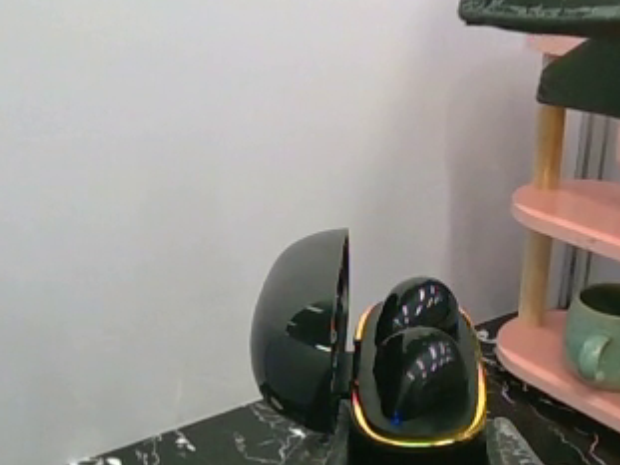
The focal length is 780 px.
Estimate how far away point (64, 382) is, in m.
0.67
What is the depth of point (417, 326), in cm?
13.3
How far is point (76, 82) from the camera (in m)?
0.58
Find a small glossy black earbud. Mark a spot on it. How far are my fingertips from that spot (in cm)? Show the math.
Where the fingertips would meet: at (415, 437), depth ≈ 14.9 cm
Small glossy black earbud: at (419, 374), depth ≈ 12.4 cm
Ahead = object depth - fingertip depth = 12.4 - 14.9 = -2.5 cm
Right of the fingertips ≈ 0.1 cm
Down from the fingertips ≈ -1.3 cm
Straight-line distance = √(ahead² + right² + down²) = √((-2.5)² + 0.1² + (-1.3)²) = 2.8 cm
